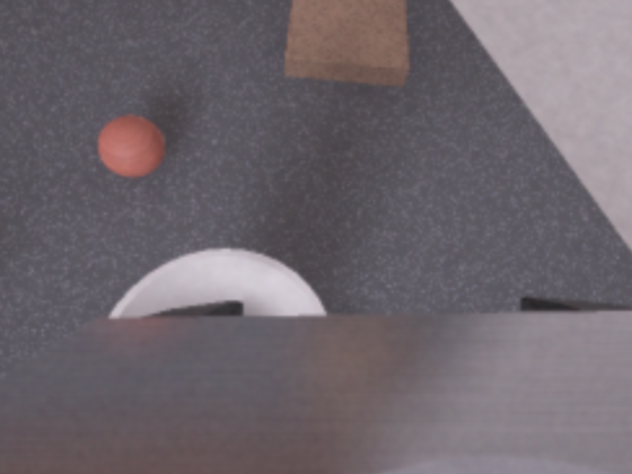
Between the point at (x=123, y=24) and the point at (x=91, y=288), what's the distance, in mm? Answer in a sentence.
It comes to 226 mm.

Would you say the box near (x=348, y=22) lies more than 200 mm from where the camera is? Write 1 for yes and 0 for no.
1

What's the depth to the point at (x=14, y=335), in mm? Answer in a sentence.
Its depth is about 276 mm.

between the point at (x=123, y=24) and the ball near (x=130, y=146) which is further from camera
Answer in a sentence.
The point at (x=123, y=24) is more distant.

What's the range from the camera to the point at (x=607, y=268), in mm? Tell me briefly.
Around 306 mm.

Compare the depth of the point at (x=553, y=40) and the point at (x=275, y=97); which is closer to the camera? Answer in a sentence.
The point at (x=275, y=97) is closer to the camera.

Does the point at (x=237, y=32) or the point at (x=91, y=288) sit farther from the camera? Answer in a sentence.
The point at (x=237, y=32) is farther.

